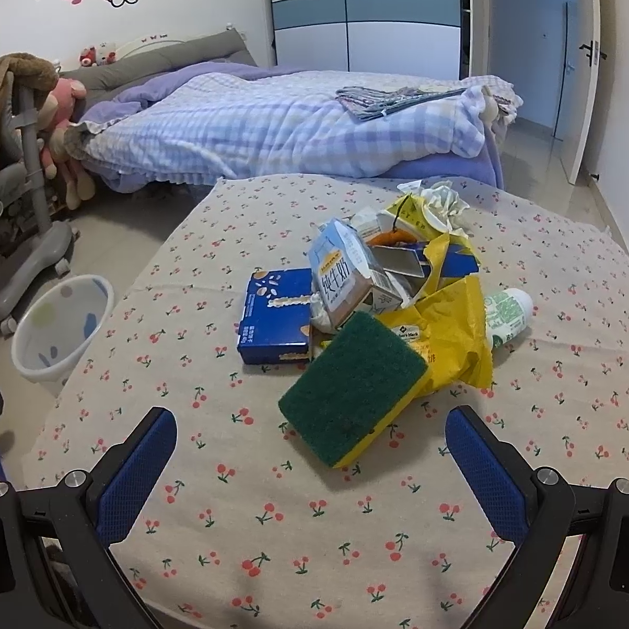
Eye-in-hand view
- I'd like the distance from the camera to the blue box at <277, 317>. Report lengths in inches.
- 10.3 in.
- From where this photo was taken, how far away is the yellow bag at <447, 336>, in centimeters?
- 20.1 cm.
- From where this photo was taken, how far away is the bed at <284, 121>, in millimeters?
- 566 mm.
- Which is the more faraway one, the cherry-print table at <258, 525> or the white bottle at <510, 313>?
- The white bottle.
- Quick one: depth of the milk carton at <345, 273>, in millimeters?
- 255 mm.
